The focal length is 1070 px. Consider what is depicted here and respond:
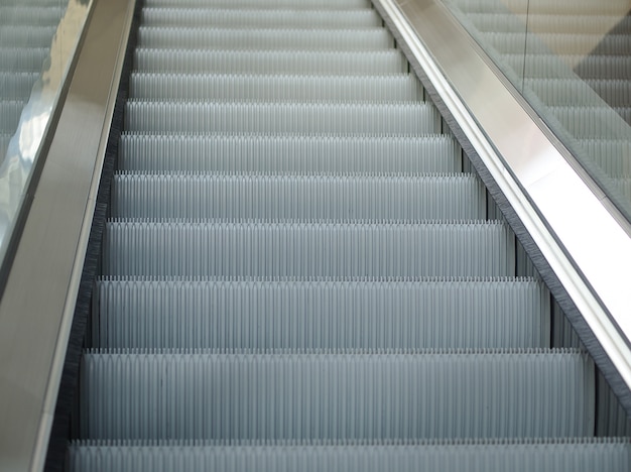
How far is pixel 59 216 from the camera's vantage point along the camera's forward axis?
3215mm

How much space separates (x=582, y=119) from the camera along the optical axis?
3.58m

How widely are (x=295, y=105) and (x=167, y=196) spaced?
3.78 ft

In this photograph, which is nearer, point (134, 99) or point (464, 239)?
point (464, 239)

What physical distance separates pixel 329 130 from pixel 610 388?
2436 millimetres

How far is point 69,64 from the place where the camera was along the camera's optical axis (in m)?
4.46

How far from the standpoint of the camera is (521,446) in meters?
2.69

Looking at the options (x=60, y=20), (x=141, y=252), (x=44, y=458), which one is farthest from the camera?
(x=60, y=20)

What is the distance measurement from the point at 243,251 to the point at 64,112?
2.89 ft

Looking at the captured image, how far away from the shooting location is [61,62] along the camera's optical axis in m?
4.22

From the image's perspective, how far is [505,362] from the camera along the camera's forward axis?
308cm

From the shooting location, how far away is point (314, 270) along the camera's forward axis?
3.84m

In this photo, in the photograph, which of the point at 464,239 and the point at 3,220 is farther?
the point at 464,239

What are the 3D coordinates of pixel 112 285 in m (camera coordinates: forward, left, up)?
(3.38, 0.64, -0.16)

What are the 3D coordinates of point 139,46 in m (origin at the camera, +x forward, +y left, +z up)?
(5.96, 0.98, 1.06)

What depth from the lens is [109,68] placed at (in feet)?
15.8

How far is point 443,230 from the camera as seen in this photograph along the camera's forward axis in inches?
151

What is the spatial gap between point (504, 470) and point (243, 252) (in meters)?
1.44

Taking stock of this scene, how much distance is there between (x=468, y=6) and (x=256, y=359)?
108 inches

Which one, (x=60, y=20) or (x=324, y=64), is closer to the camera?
(x=60, y=20)

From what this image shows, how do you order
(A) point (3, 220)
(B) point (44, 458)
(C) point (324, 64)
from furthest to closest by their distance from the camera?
(C) point (324, 64) → (A) point (3, 220) → (B) point (44, 458)

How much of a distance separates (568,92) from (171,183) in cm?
153

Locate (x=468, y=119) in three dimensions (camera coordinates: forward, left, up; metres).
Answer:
(4.54, -0.65, 0.50)
